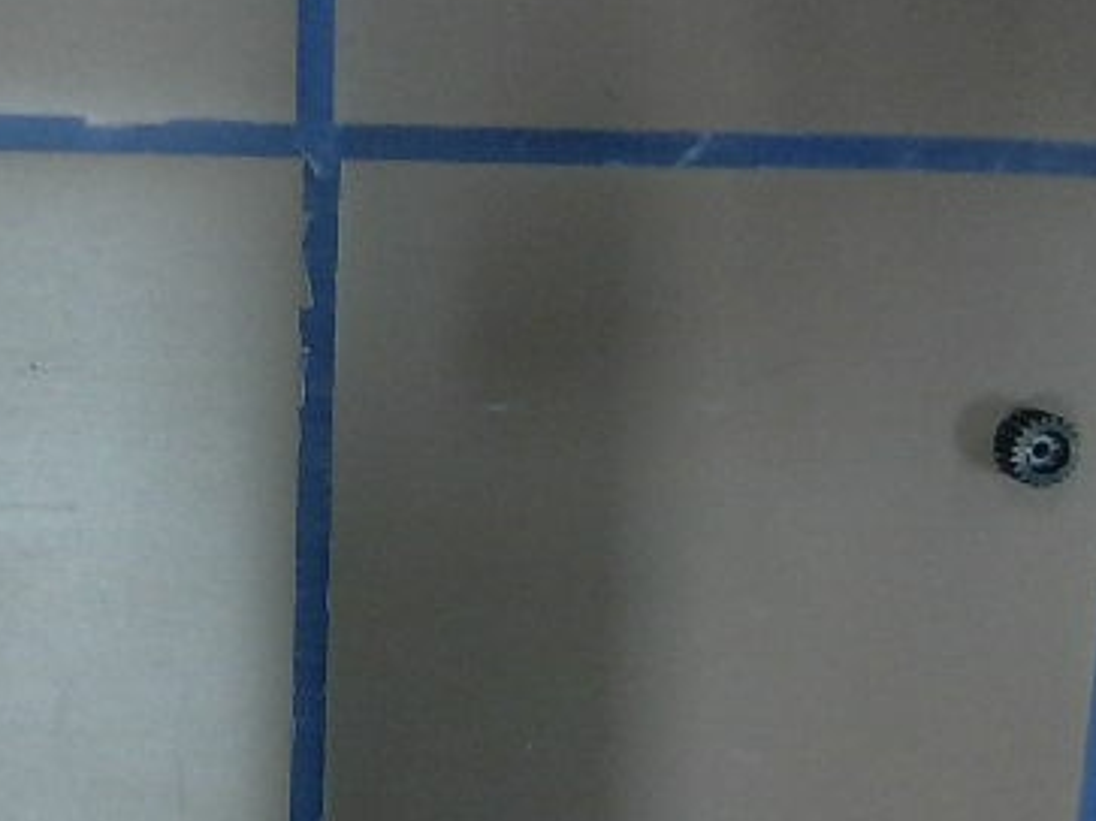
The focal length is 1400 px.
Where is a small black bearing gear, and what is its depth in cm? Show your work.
Location: (1034, 448)
Edges: (994, 448), (1076, 448)
Size in pixels = 1076 - 994 = 82 px
Actual size ≈ 2.4 cm
Distance from the camera = focal length * actual size / size in pixels = 1400 * 2.4 / 82 = 41.0 cm
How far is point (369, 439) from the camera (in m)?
0.399
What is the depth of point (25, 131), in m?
0.379
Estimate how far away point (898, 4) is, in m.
0.383
